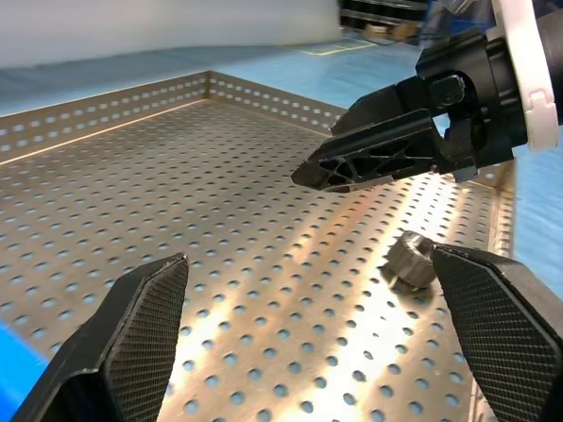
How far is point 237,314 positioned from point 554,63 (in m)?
0.19

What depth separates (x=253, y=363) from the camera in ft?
0.61

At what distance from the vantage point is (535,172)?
442 millimetres

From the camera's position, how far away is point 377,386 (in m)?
0.18

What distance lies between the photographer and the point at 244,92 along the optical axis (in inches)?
19.66

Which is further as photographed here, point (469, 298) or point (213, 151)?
point (213, 151)

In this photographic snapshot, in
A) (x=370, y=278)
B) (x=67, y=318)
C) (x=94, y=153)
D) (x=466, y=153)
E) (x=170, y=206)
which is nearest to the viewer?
(x=466, y=153)

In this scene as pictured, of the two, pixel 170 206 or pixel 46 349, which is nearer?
pixel 46 349

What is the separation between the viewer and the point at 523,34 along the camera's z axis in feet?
0.49

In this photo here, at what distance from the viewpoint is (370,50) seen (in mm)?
1041

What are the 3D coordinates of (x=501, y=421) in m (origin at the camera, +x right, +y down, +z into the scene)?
(0.044, 0.043, 0.075)

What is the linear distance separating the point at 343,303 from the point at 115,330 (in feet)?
0.59

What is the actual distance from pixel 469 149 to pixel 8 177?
339mm

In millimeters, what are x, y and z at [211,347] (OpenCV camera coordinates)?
(-37, 72, 191)

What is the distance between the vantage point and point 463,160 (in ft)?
0.55

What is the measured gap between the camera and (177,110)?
0.47 m

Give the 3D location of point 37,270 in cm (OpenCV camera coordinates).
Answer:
(-14.8, 3.6, 21.8)

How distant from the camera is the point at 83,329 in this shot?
6.7 cm

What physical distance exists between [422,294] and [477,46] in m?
0.15

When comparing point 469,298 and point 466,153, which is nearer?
point 469,298

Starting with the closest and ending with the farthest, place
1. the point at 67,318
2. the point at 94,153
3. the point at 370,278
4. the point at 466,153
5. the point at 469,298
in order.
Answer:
the point at 469,298 < the point at 466,153 < the point at 67,318 < the point at 370,278 < the point at 94,153

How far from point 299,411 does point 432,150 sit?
0.13 meters
